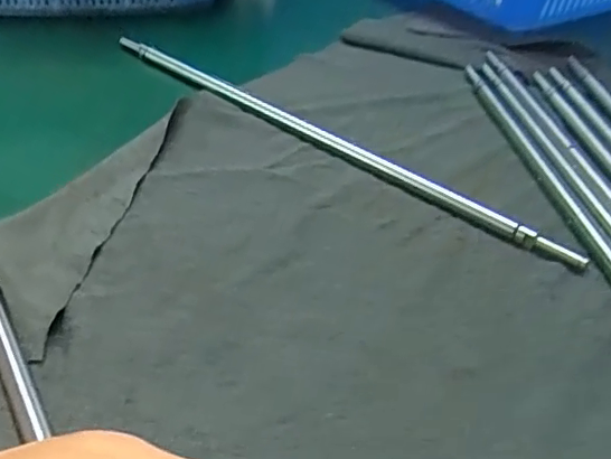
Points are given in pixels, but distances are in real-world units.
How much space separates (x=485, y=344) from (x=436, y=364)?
0.061 ft

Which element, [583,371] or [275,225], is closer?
[583,371]

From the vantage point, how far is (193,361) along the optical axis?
0.197 m

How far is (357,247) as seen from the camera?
0.787ft

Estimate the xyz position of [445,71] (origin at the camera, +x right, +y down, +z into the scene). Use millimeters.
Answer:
(78, -88, 356)

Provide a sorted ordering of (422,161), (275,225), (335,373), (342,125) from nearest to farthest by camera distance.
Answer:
(335,373) → (275,225) → (422,161) → (342,125)

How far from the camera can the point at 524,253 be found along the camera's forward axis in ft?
0.781

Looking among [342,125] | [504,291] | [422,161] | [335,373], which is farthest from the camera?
[342,125]

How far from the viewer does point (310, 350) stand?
7.96 inches

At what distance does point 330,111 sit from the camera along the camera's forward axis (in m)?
0.325

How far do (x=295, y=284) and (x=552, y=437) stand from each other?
94 mm

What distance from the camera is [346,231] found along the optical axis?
0.247 metres

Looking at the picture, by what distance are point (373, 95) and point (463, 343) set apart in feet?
0.566

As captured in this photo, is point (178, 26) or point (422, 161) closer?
point (422, 161)

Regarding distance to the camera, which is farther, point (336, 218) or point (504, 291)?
point (336, 218)

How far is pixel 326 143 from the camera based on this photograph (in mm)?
292

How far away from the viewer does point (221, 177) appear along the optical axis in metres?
0.277

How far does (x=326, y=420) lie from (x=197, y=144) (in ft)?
0.521

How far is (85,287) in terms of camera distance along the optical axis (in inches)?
8.65

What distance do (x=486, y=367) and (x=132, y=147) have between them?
0.576 feet

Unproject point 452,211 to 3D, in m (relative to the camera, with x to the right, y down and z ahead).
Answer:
(0.059, -0.007, 0.254)

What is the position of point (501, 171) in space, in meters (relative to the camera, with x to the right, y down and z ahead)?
(0.087, -0.026, 0.284)

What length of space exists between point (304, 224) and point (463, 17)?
22.2 centimetres
